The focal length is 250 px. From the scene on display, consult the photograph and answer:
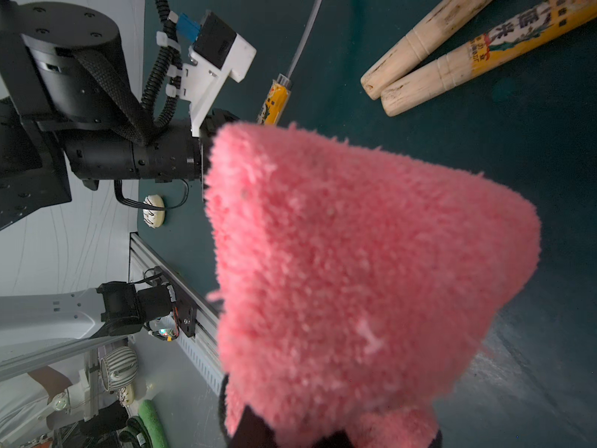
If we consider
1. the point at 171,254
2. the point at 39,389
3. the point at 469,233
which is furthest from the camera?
the point at 39,389

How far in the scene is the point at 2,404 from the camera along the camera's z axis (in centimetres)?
84.1

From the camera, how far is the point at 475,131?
20.1 centimetres

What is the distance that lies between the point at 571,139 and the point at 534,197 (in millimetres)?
37

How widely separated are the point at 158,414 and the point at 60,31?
0.771 meters

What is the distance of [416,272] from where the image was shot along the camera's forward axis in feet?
0.196

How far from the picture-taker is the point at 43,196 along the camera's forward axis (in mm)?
187

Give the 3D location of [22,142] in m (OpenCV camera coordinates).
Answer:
(-0.194, -0.053, 0.164)

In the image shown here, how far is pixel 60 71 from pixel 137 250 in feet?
2.098

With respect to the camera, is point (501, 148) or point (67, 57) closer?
point (67, 57)

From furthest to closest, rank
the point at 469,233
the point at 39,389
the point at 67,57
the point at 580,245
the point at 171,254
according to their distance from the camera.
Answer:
1. the point at 39,389
2. the point at 171,254
3. the point at 580,245
4. the point at 67,57
5. the point at 469,233

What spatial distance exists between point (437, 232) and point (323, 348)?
0.037m

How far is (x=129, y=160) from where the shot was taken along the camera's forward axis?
8.12 inches

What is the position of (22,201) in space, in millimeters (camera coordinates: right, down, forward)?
(-215, -17, 182)

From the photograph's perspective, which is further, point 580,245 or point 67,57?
point 580,245

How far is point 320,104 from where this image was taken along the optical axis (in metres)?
0.284

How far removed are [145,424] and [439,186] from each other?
83.0 cm

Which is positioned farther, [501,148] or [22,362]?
[22,362]

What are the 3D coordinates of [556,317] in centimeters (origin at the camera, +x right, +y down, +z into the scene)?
(17.0, 5.8, 17.8)

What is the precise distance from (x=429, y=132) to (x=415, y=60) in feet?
0.181

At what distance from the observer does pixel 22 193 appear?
179 mm

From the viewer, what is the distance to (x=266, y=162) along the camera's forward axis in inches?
2.08

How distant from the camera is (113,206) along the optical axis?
66.6cm
